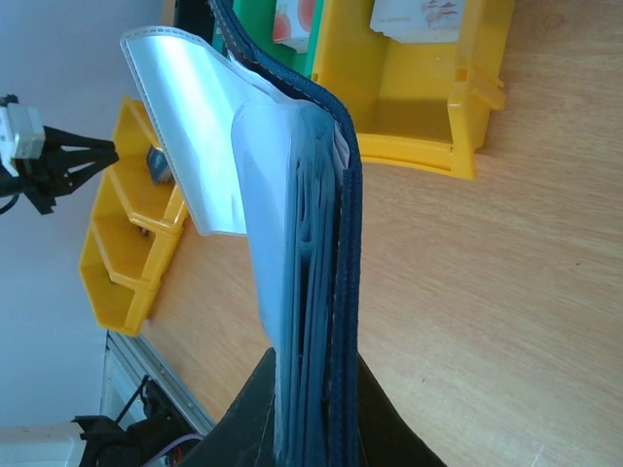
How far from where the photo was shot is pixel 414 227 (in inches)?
12.73

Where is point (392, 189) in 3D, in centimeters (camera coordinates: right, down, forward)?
(7.4, -3.6, 33.6)

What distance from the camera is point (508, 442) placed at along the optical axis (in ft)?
0.898

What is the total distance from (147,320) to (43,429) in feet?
0.743

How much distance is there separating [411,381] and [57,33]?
71.4 cm

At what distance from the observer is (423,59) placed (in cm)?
30.9

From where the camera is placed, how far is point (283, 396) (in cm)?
5.7

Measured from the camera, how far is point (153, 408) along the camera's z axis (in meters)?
0.644

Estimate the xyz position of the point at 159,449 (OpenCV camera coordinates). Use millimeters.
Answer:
(-225, 328, 570)

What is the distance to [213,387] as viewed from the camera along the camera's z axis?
0.544 m

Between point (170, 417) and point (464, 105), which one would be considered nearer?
point (464, 105)

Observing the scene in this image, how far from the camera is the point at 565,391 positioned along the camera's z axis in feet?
0.819

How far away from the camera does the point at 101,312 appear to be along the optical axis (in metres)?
0.656

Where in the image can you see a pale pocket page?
(196, 136)

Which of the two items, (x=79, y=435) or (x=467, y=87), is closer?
(x=467, y=87)

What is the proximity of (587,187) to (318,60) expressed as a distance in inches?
7.91

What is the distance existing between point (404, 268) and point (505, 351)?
3.88 inches

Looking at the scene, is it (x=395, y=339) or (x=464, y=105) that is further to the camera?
(x=395, y=339)
